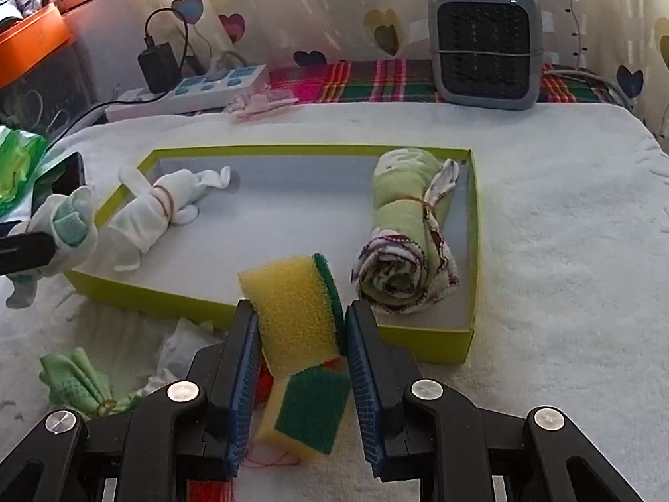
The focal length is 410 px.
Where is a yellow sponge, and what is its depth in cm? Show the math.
Location: (292, 293)
Endpoints: (279, 260), (314, 366)
Apparent span = √((314 − 279)² + (366 − 260)²) = 112 px
Actual span ≈ 3.5 cm
Depth = focal length × actual span ÷ apparent span = 410 × 3.5 ÷ 112 = 12.8 cm
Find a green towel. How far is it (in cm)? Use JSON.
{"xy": [406, 269], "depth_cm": 20.1}
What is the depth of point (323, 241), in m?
0.273
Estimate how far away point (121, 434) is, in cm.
6.6
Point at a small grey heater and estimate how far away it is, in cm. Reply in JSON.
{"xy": [484, 24], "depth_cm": 33.3}
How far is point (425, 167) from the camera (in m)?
0.252
